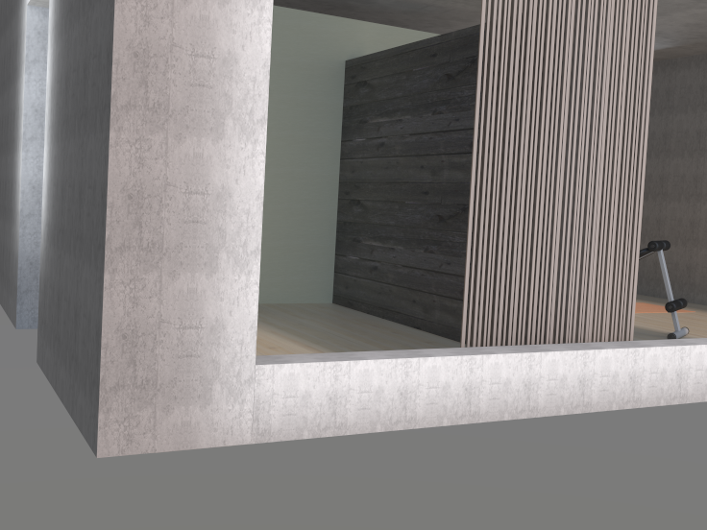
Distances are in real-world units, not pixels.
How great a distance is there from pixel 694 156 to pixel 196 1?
7572 millimetres

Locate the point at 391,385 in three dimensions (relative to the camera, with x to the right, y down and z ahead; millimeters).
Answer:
(162, 511, 3621)

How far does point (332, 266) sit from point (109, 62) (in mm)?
4652

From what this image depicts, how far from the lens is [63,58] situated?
4046 millimetres

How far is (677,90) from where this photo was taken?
9.51m

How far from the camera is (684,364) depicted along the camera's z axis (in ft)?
14.4

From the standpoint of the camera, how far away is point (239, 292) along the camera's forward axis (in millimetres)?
3279

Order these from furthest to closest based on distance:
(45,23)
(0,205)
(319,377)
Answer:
1. (0,205)
2. (45,23)
3. (319,377)

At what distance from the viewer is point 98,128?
10.5 ft

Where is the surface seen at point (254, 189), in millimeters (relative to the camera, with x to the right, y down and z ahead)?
(-377, -287, 3265)

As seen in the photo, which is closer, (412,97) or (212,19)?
(212,19)

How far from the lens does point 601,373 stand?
163 inches

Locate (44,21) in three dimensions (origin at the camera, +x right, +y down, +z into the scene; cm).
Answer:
(-200, -158, 562)

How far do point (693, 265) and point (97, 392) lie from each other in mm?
7763

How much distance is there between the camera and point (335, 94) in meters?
7.46

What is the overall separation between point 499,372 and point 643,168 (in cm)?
144

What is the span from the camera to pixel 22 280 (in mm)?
5706

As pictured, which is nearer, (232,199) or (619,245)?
(232,199)

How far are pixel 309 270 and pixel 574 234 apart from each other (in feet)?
11.8

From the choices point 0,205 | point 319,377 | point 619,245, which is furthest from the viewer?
point 0,205

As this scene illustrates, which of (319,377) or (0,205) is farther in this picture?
(0,205)

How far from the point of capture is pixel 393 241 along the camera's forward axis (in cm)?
664

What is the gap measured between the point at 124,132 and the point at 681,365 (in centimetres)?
303
